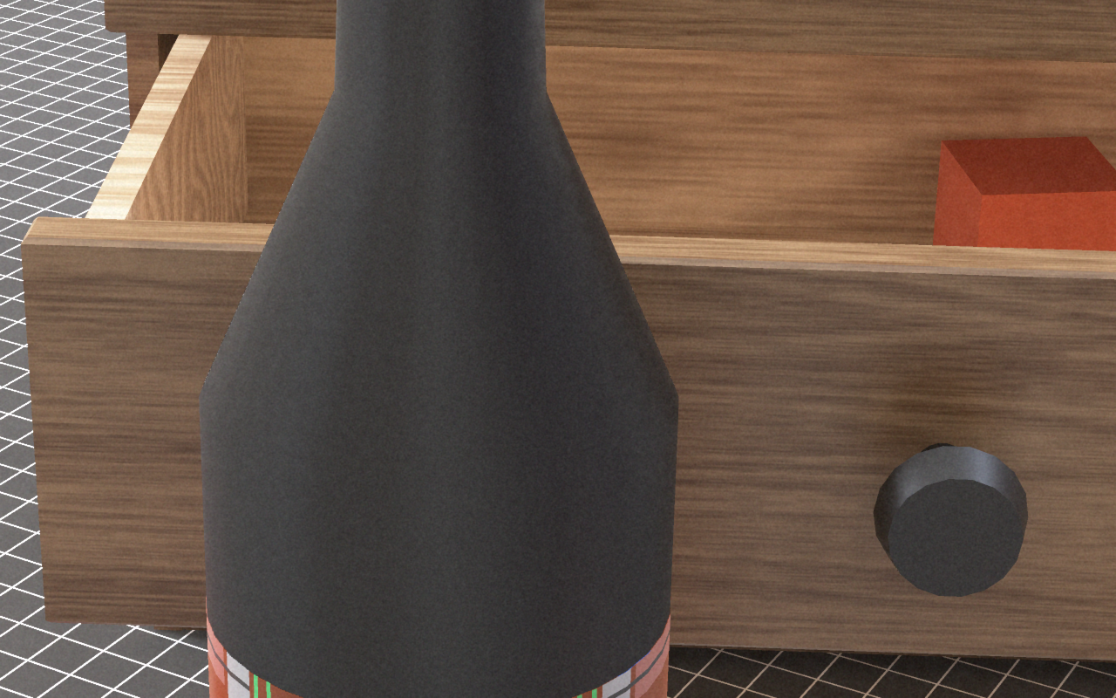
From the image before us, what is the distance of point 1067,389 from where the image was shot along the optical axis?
50.7 centimetres

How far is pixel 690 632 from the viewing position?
53.1 centimetres

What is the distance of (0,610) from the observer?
0.738 meters

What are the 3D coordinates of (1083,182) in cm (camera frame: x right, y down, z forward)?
(12.5, -4.0, 65.6)

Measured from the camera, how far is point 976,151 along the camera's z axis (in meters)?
0.674

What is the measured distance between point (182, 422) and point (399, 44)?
14.2 cm

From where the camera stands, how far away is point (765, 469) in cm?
51.6

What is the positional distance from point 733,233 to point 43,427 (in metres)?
0.253

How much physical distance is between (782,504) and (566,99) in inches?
8.67

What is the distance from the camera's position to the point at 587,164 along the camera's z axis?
72.1 cm

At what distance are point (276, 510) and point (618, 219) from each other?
328 mm

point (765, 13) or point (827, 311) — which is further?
point (765, 13)

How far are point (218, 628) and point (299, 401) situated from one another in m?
0.049

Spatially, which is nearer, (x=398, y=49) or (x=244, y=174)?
(x=398, y=49)

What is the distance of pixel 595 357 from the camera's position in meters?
0.411

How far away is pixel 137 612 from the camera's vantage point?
1.750 ft

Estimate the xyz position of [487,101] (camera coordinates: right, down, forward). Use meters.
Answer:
(-0.010, -0.036, 0.400)

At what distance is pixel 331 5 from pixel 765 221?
18.9 centimetres

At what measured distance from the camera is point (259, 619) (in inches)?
16.58

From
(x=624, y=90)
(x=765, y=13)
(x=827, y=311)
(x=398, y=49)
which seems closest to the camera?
(x=398, y=49)

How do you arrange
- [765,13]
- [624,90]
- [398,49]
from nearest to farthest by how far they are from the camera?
[398,49] < [765,13] < [624,90]

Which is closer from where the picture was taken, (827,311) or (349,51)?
(349,51)

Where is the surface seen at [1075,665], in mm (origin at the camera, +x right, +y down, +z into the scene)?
(136, 83, 724)
